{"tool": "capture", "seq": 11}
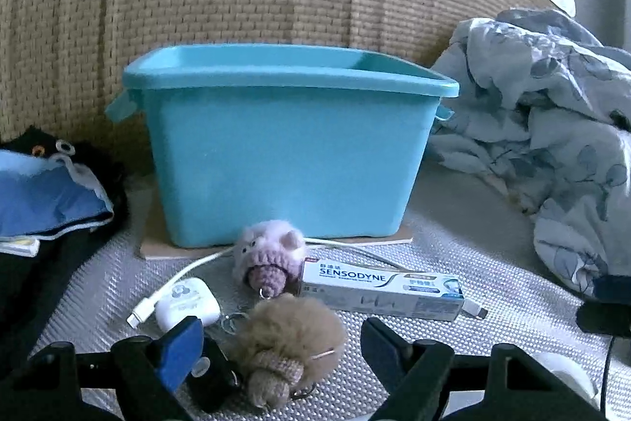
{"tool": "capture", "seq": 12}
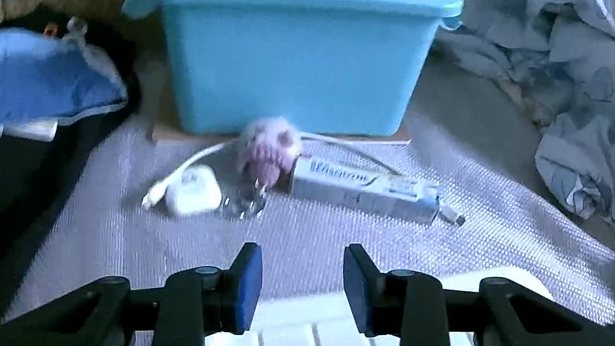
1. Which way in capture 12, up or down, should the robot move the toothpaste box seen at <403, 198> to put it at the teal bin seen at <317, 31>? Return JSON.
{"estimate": "up"}
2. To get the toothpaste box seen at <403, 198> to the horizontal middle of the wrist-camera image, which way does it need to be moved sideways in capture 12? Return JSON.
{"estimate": "left"}
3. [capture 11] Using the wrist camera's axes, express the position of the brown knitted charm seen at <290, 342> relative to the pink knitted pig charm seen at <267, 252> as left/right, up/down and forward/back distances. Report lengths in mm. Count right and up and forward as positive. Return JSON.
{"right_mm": 13, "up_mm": -44, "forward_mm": -62}
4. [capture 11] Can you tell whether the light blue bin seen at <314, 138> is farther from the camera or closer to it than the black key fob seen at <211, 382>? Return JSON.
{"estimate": "farther"}
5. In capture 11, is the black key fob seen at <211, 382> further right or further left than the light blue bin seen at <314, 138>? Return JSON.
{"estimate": "left"}
